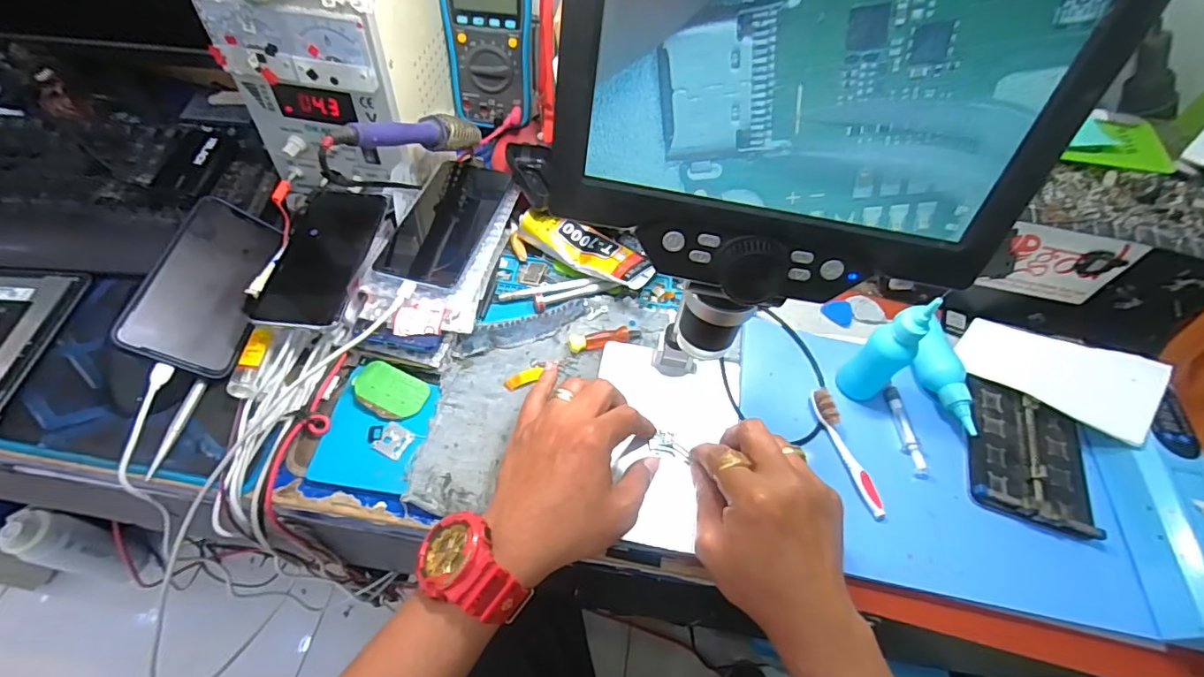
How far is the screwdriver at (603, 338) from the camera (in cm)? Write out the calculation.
Edges: (567, 345), (639, 331)
Real span across the view ≈ 6.6 cm
Span in the image = √((639 − 567)² + (345 − 331)²) = 73 px
Focal length ≈ 520 px
Depth = focal length × real span / span in the image = 520 × 6.6 / 73 = 47.0 cm
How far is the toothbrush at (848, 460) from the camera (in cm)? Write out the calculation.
Edges: (815, 390), (879, 520)
Real span across the view ≈ 11.6 cm
Span in the image = √((879 − 815)² + (520 − 390)²) = 145 px
Depth = focal length × real span / span in the image = 520 × 11.6 / 145 = 41.6 cm
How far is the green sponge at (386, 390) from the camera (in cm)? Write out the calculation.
Edges: (354, 375), (421, 409)
Real span across the view ≈ 6.2 cm
Span in the image = √((421 − 354)² + (409 − 375)²) = 75 px
Depth = focal length × real span / span in the image = 520 × 6.2 / 75 = 43.0 cm
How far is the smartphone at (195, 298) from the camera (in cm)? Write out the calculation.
Edges: (237, 207), (160, 362)
Real span across the view ≈ 14.9 cm
Span in the image = √((237 − 160)² + (362 − 207)²) = 173 px
Depth = focal length × real span / span in the image = 520 × 14.9 / 173 = 44.8 cm
